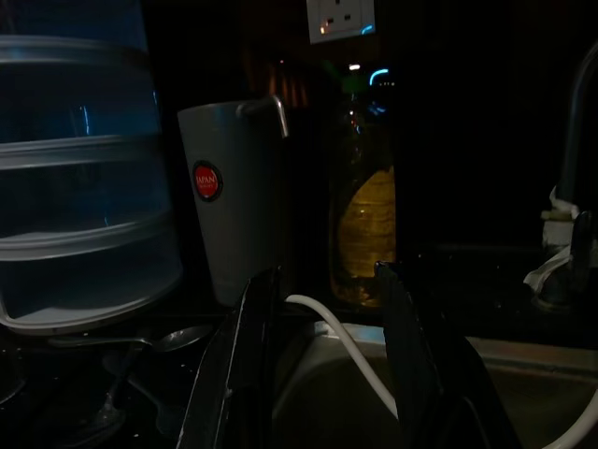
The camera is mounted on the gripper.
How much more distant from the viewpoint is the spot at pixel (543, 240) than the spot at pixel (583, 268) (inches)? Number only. 2.2
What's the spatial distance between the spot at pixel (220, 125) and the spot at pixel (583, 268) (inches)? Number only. 14.4
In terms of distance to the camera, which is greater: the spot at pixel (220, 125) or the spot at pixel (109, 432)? spot at pixel (220, 125)
